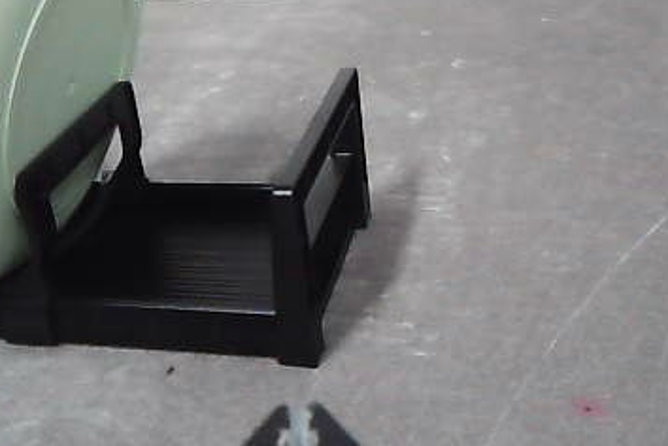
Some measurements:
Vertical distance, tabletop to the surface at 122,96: 3 inches
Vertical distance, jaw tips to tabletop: 5 inches
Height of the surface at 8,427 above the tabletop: 0 inches
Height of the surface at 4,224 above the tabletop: 2 inches
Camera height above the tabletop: 8 inches
